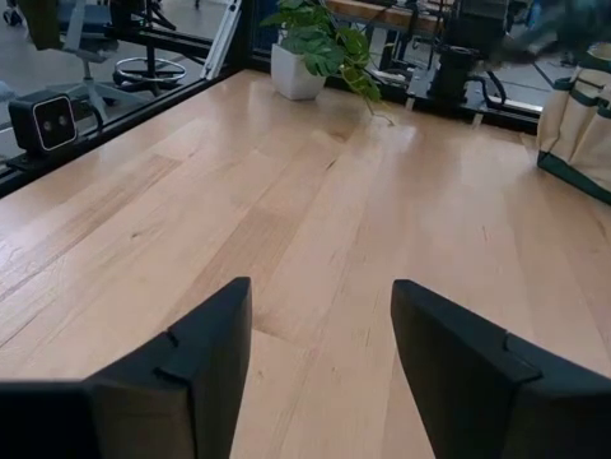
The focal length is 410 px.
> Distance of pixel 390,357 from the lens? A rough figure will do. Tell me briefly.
Approximately 10 inches.
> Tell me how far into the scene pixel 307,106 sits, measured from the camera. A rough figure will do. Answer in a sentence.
It's roughly 24 inches from the lens.
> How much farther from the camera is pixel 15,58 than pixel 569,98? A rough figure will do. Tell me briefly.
Roughly 97 inches farther from the camera.
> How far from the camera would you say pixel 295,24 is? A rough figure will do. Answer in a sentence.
The camera is 22 inches from pixel 295,24.
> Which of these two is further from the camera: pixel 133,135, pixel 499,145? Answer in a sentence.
The more distant is pixel 499,145.
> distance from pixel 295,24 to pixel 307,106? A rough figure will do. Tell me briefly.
4 inches or so.
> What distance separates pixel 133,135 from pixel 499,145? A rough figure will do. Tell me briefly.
Around 19 inches, point to point.
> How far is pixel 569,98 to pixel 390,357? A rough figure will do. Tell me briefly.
Roughly 16 inches.
